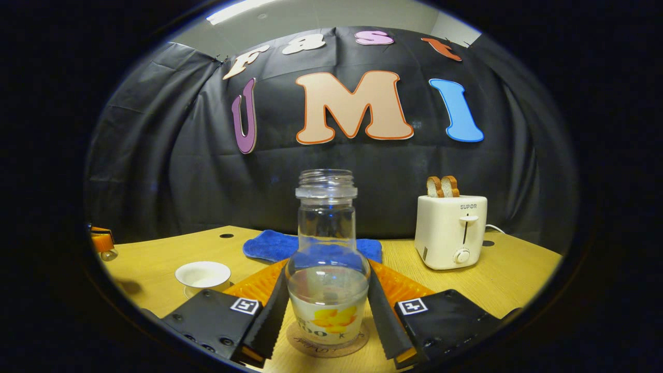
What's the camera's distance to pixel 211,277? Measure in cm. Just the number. 17
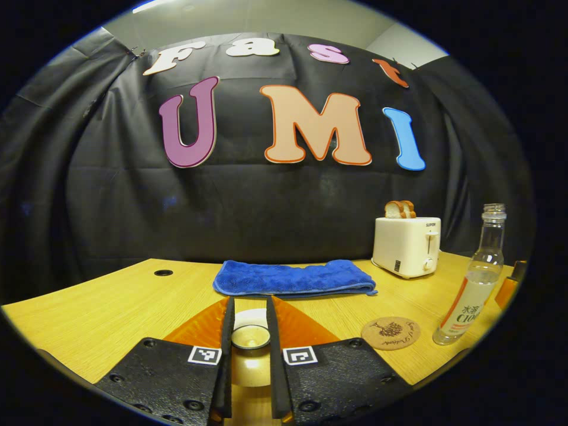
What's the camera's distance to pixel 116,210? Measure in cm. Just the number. 47
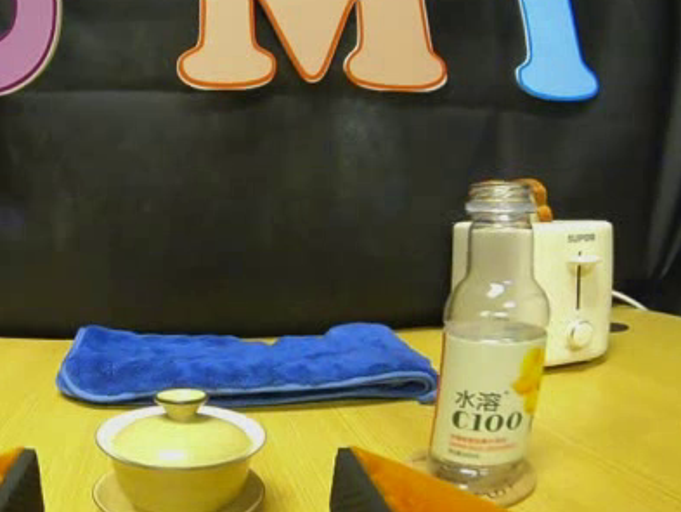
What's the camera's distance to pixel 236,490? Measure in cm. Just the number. 26
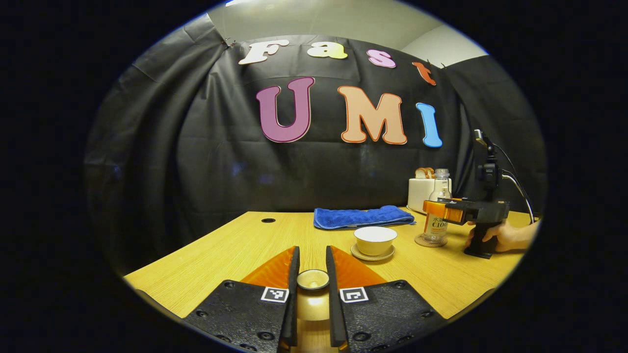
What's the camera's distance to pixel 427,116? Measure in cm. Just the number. 65
